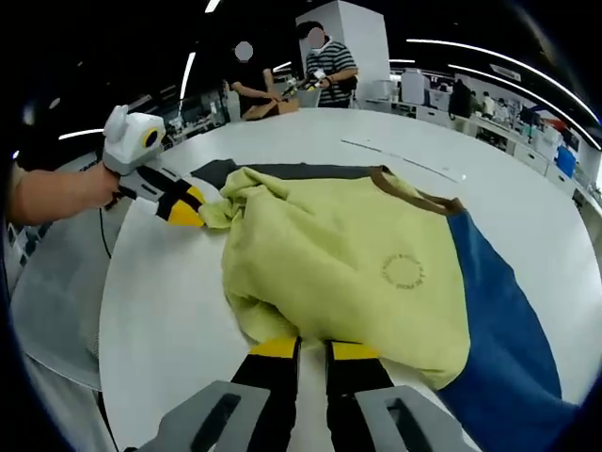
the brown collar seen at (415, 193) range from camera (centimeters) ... 21.4
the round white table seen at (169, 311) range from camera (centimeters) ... 14.2
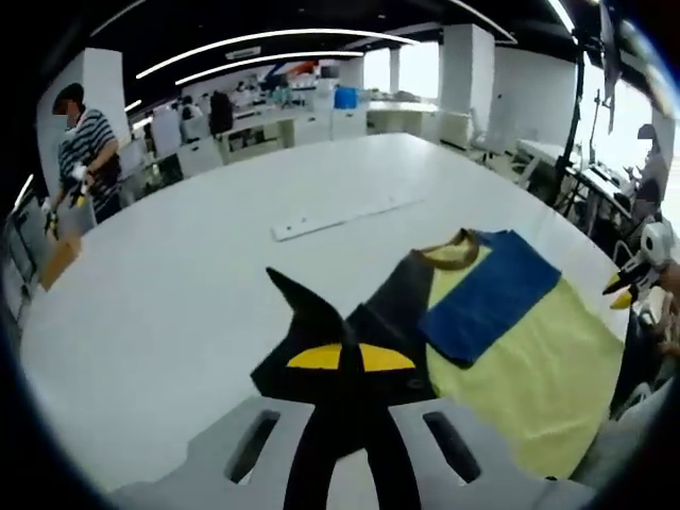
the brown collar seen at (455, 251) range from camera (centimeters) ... 33.3
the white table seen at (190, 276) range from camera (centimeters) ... 31.7
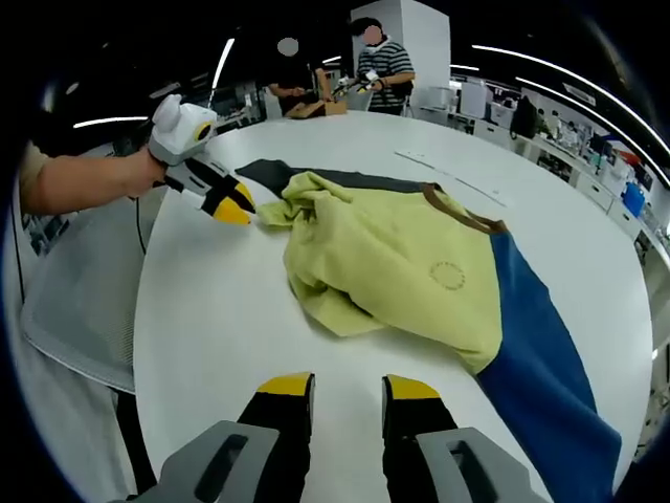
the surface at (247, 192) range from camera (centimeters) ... 27.1
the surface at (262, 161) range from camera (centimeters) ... 48.1
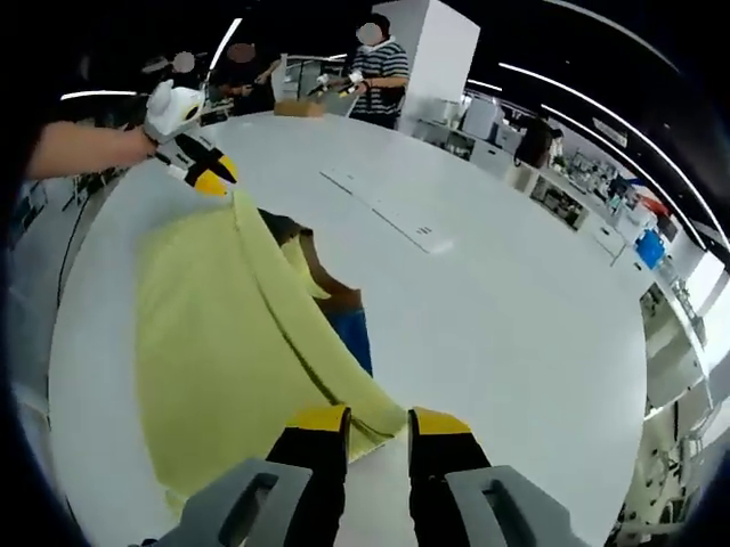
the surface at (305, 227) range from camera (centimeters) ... 27.7
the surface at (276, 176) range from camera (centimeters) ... 39.2
